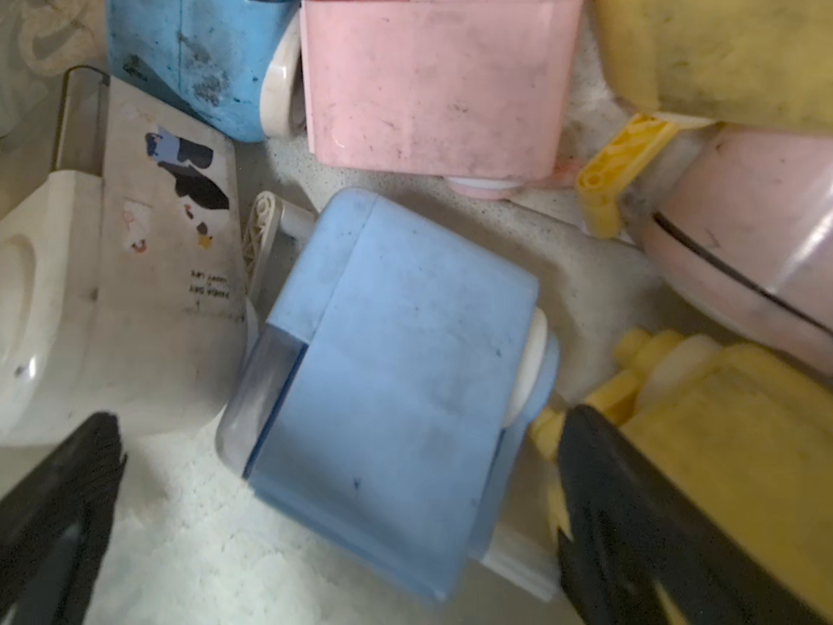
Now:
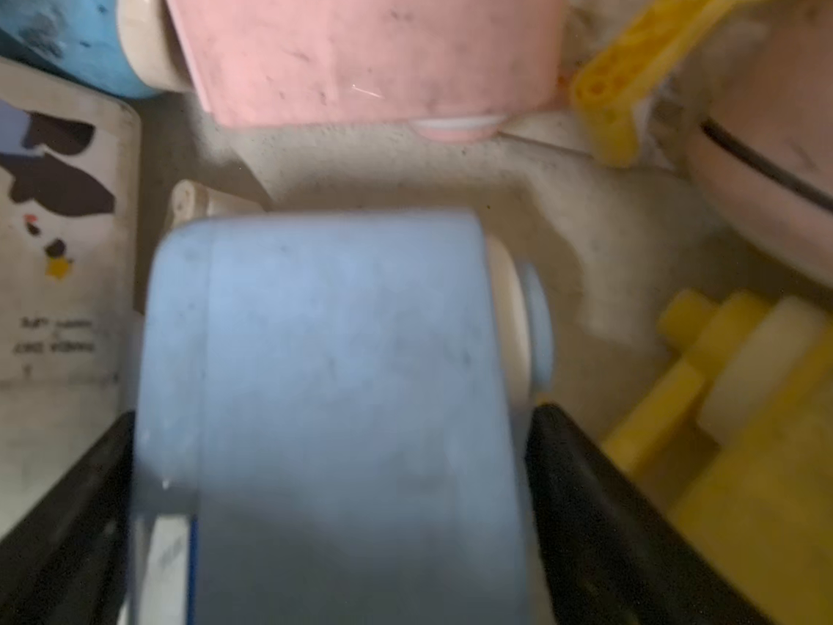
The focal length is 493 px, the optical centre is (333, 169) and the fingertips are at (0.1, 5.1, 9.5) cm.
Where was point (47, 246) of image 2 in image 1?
[198, 226]
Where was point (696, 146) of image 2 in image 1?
[649, 228]
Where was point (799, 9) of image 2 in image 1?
[714, 141]
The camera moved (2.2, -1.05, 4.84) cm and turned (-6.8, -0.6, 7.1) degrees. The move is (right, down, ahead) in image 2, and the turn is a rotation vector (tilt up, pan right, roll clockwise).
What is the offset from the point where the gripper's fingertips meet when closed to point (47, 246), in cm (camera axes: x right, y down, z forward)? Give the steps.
Same point in image 1: (198, 226)
Lens distortion: small
With the camera's turn undone = (198, 226) rotated by (6.8, 0.6, -7.1) degrees = (209, 183)
Disparity in x = 209 − 47 = 162 px
Pixels from centre = 209 − 333 = -124 px
Depth = (focal length × move right − pixels from centre × move ahead) ÷ disparity = (493 × 2.2 − (-124) × 4.84) ÷ 162 = (1084.6 − (-600.16)) ÷ 162 = 1684.76 ÷ 162 = 10.4 cm
Right of the camera = (x − centre x) × depth ÷ focal length = (47 − 333) × 10.4 ÷ 493 = -6.0 cm
Down from the camera = (y − centre y) × depth ÷ focal length = (246 − 169) × 10.4 ÷ 493 = 1.6 cm
Offset = (right, down, depth) − fingertips = (-6.0, 1.6, 10.4) − (0.1, 5.1, 9.5) = (-6.1, -3.5, 0.9) cm
Is that point where the fingertips would close? no
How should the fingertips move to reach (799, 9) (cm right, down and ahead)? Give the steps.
Same point in image 1: (714, 141)
Lens distortion: small
With the camera's turn undone = (714, 141) rotated by (6.8, 0.6, -7.1) degrees = (720, 32)
Disparity in x = 720 − 799 = -79 px
Pixels from centre = 720 − 333 = 387 px
Depth = (focal length × move right − pixels from centre × move ahead) ÷ disparity = (493 × 2.2 − 387 × 4.84) ÷ (-79) = (1084.6 − 1873.08) ÷ (-79) = -788.48 ÷ (-79) = 10.0 cm
Right of the camera ≈ 9.5 cm
Down from the camera ≈ -3.0 cm
Offset = (right, down, depth) − fingertips = (9.5, -3.0, 10.0) − (0.1, 5.1, 9.5) = (9.4, -8.1, 0.5) cm
Is that point where the fingertips would close? no
